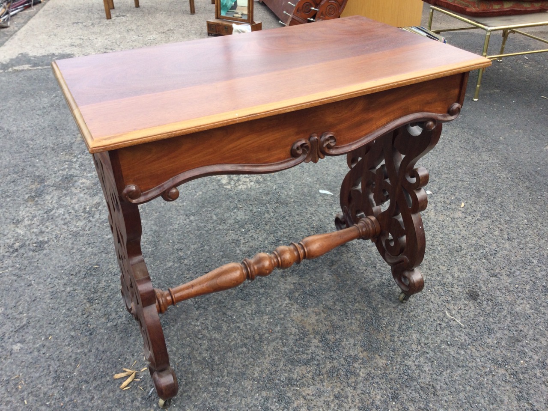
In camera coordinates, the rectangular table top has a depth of 1.5 m.
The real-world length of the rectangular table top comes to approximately 0.9 m.
